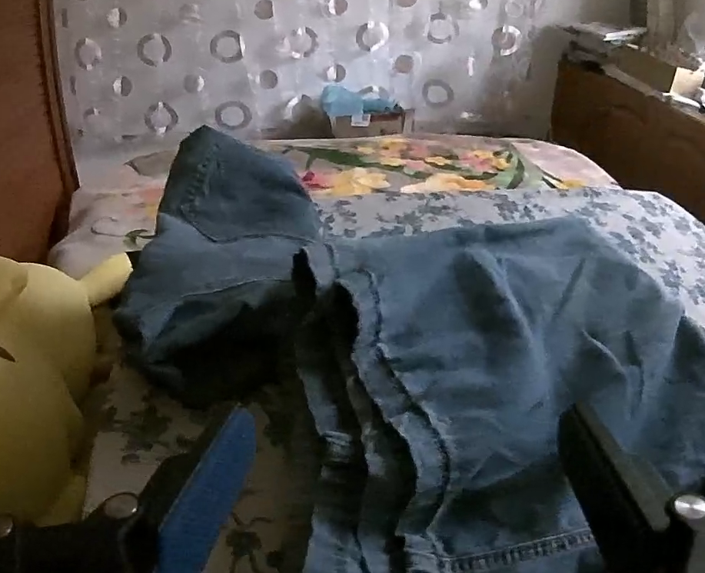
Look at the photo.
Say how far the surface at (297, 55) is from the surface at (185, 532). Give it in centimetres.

Approx. 219.0 centimetres.

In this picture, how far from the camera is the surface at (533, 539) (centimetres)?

Approx. 19.5 centimetres.

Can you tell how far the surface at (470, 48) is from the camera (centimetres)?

Approx. 203.2 centimetres.

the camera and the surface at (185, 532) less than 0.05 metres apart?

No.

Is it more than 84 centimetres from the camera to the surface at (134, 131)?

Yes.

